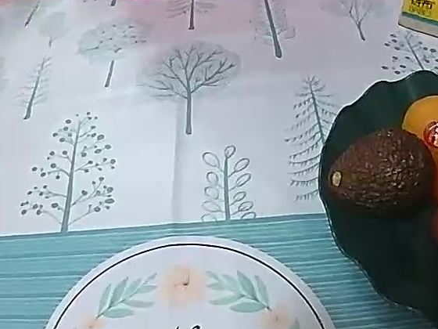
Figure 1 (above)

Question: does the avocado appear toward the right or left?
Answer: right

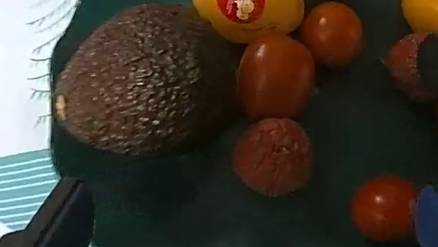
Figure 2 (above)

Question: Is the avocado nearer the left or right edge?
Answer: left

